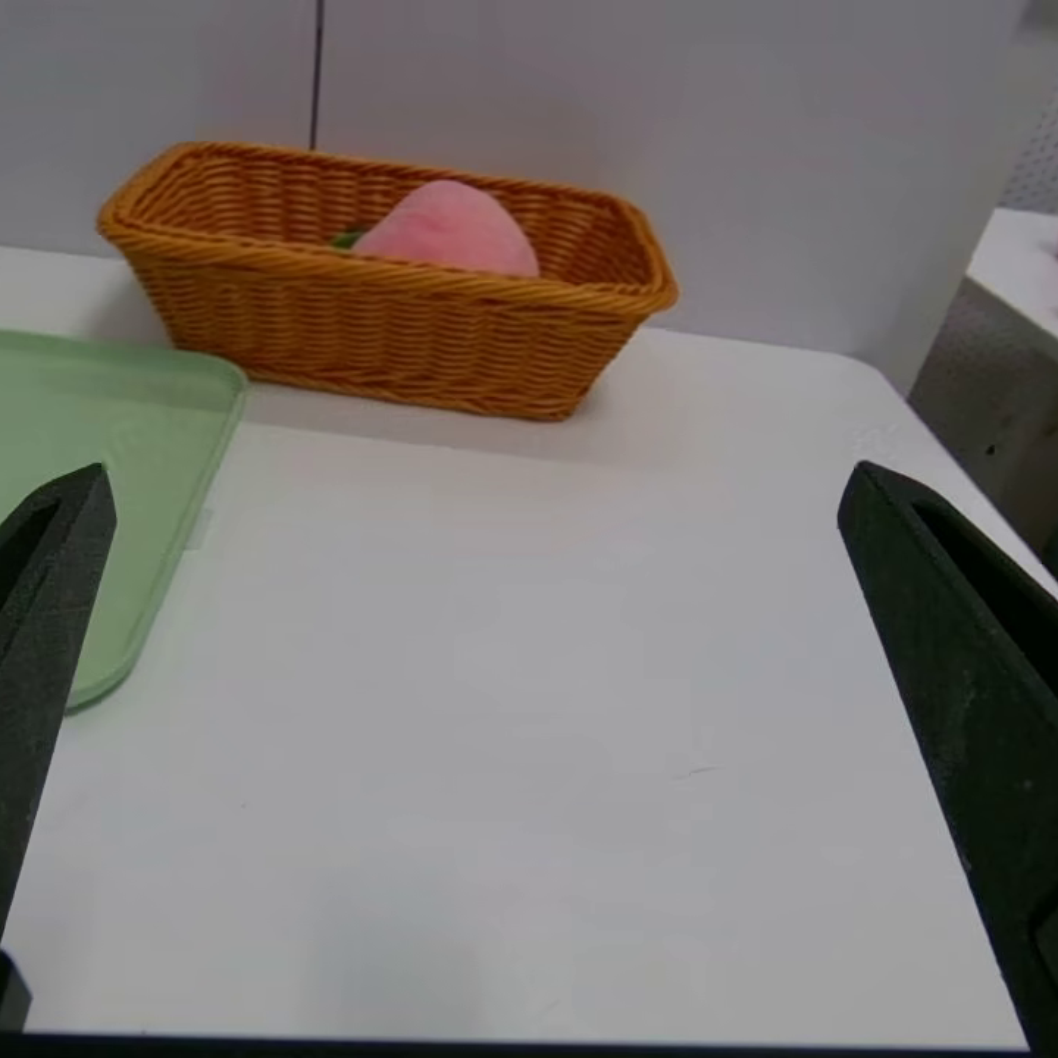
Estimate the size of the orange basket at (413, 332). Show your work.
Real span ≈ 25.8 cm
Edge pixels: (112, 243), (646, 317)
Span in pixels = √((646 − 112)² + (317 − 243)²) = 539 px
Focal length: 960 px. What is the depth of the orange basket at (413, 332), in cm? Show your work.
Depth = focal length × real span / span in pixels = 960 × 25.8 / 539 = 46.0 cm
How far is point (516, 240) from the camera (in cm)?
51.1
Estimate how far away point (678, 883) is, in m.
0.29
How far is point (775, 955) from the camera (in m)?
0.27
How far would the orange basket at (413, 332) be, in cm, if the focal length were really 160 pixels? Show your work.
Depth = focal length × real span / span in pixels = 160 × 25.8 / 539 = 7.7 cm
